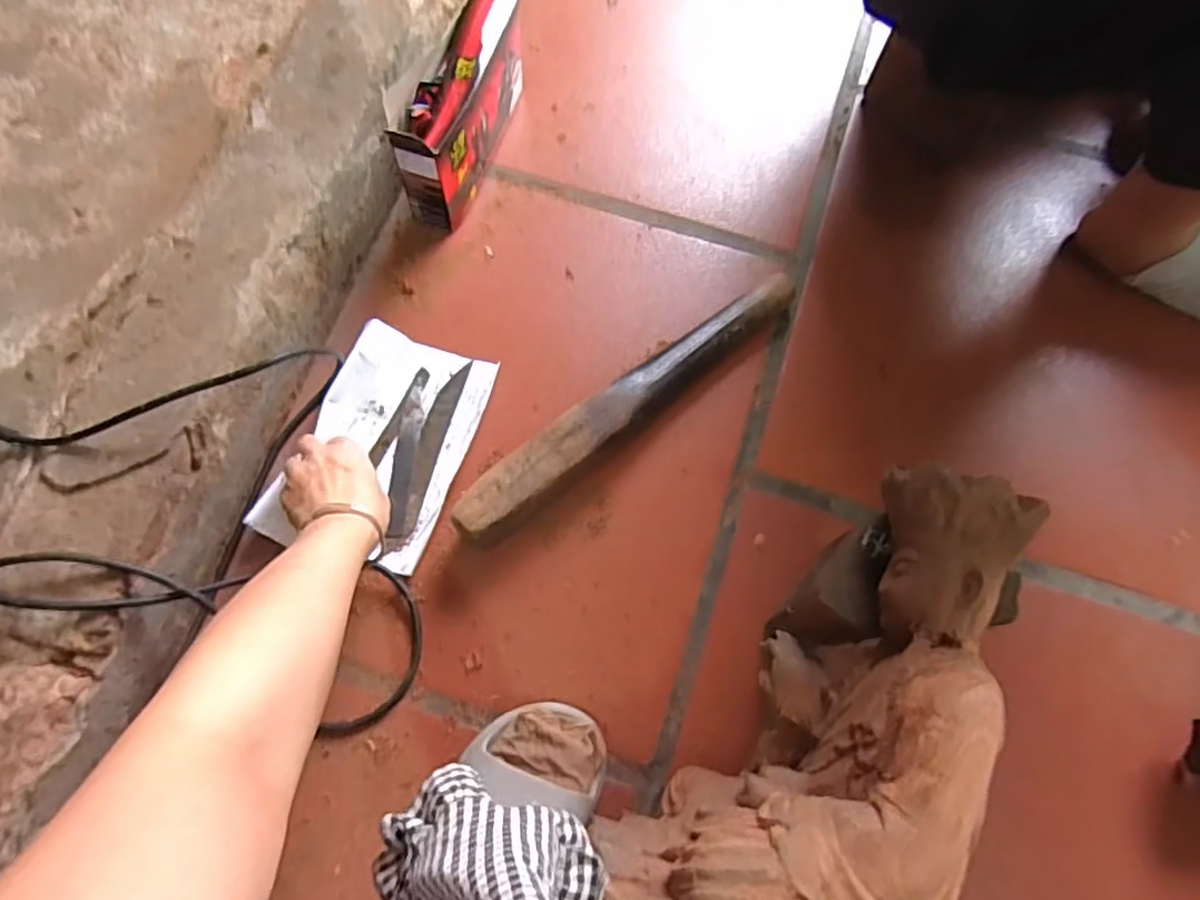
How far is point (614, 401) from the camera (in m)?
0.590
